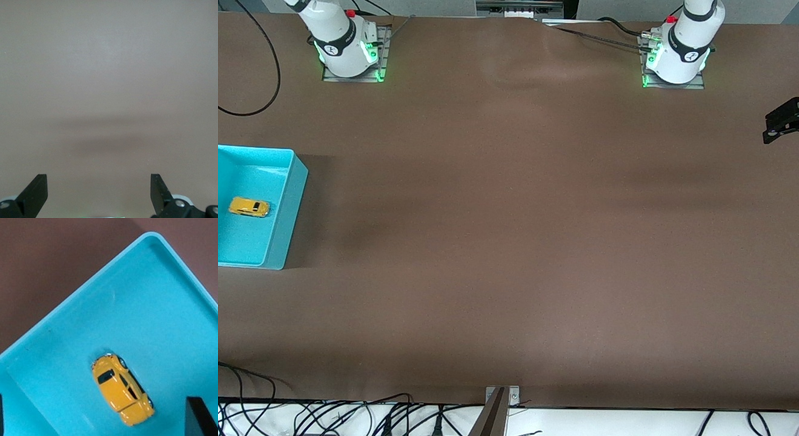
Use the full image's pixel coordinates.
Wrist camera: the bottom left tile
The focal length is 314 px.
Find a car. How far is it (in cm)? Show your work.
Position in the image: (123, 389)
Endpoints: (98, 357), (142, 420)
Size in the image = √((142 − 98)² + (420 − 357)²) = 77 px
Actual size ≈ 10.3 cm
Distance from the camera = focal length × actual size / size in the image = 314 × 10.3 / 77 = 42.0 cm
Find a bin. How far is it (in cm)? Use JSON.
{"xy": [196, 337], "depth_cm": 41.7}
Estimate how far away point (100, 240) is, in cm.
41.8
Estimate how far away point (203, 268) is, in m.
0.402
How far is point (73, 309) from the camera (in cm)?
44.0
